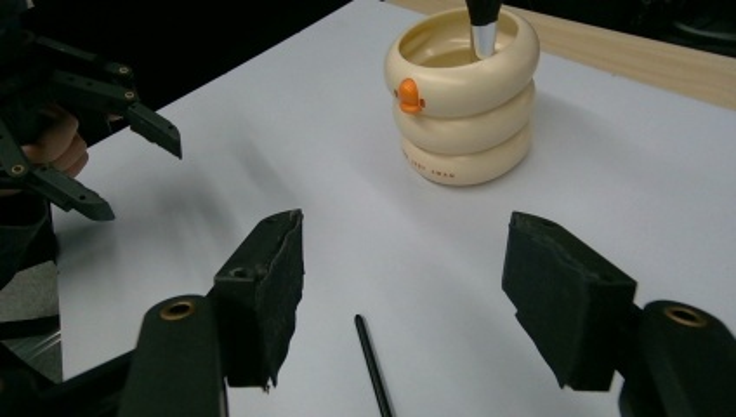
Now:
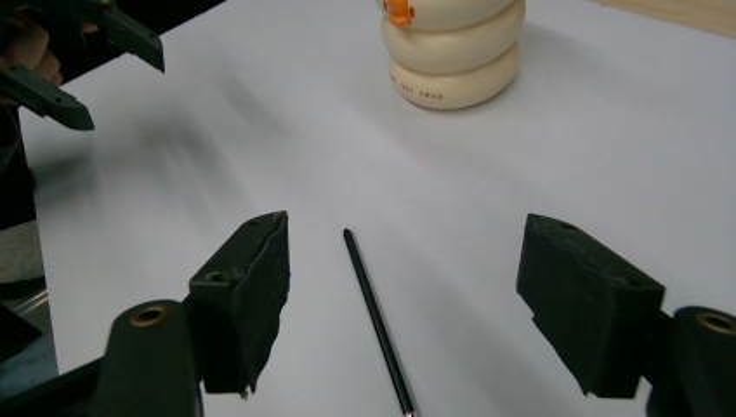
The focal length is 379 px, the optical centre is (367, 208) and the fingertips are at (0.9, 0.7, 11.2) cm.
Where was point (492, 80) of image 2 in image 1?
[504, 159]
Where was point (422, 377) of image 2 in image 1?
out of view
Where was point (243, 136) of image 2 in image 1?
[258, 202]
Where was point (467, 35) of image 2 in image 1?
[478, 121]
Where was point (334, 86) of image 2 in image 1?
[347, 155]
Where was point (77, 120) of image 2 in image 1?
[99, 214]
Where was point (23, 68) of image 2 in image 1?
[52, 168]
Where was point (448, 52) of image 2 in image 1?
[459, 136]
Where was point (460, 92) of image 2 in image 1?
[473, 171]
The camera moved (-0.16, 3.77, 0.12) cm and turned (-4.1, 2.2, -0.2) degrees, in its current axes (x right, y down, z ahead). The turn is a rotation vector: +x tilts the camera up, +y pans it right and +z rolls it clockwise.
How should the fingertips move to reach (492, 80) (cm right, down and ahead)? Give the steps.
Same point in image 1: (504, 159)
Lens distortion: small
With the camera's turn undone = (504, 159) rotated by (4.1, -2.2, 0.2) degrees = (489, 132)
Disparity in y = 132 − 80 = 52 px
Pixels from centre = 132 − 208 = -76 px
Depth = (focal length × move down − pixels from centre × move ahead) / disparity = (379 × 3.77 − (-76) × 0.12) / 52 = (1428.83 − (-9.12)) / 52 = 1437.95 / 52 = 27.7 cm
Right of the camera = (x − centre x) × depth / focal length = (492 − 367) × 27.7 / 379 = 9.1 cm
Down from the camera = (y − centre y) × depth / focal length = (80 − 208) × 27.7 / 379 = -9.4 cm
Offset = (right, down, depth) − fingertips = (9.1, -9.4, 27.7) − (0.9, 0.7, 11.2) = (8.2, -10.1, 16.5) cm
Between the fingers? no
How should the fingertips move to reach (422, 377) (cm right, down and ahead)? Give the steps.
Same point in image 1: out of view, so can't triangulate
Depth by eye ≈ 18.8 cm
Right of the camera = (x − centre x) × depth / focal length = (422 − 367) × 18.8 / 379 = 2.7 cm
Down from the camera = (y − centre y) × depth / focal length = (377 − 208) × 18.8 / 379 = 8.4 cm
Offset = (right, down, depth) − fingertips = (2.7, 8.4, 18.8) − (0.9, 0.7, 11.2) = (1.8, 7.7, 7.6) cm
Between the fingers? no
